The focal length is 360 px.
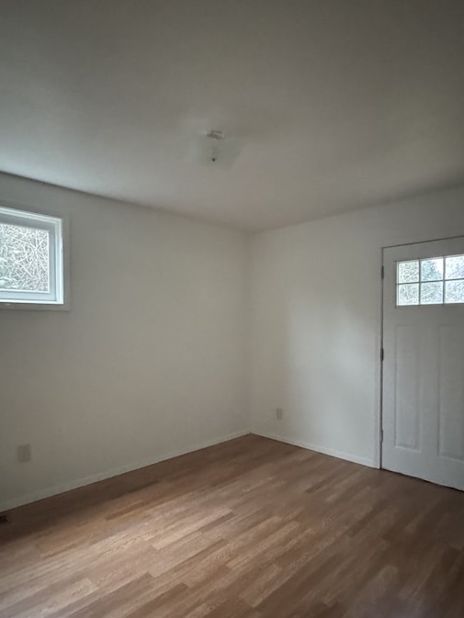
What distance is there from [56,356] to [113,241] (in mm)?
1106

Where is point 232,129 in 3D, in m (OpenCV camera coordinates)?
(0.00, -0.98, 2.07)

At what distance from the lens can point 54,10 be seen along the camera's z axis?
133cm

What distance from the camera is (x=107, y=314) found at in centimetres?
321

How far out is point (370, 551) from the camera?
2.04m

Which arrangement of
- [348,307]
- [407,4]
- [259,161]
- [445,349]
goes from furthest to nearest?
[348,307] → [445,349] → [259,161] → [407,4]

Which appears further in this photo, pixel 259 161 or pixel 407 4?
pixel 259 161

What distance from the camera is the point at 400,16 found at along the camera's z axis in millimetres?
1335

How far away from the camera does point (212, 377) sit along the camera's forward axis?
403 centimetres

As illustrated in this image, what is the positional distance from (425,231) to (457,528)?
7.38 ft

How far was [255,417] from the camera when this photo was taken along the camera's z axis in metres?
4.37

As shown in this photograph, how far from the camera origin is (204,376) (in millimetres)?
3937

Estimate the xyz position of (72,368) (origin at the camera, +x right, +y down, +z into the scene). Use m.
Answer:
(-1.32, 0.50, 2.98)

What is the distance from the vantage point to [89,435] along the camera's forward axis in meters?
3.04

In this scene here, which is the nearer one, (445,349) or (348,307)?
(445,349)

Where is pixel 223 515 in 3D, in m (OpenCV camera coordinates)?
(-0.06, 1.48, 2.48)

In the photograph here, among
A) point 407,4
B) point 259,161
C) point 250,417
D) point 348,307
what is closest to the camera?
point 407,4

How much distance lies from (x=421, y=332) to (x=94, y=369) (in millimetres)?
2831

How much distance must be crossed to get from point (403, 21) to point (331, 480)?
3012 millimetres

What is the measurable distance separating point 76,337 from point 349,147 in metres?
2.48

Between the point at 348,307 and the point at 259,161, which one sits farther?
the point at 348,307

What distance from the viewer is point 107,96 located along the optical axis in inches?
71.1

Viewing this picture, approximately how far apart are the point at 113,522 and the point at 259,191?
2718 millimetres
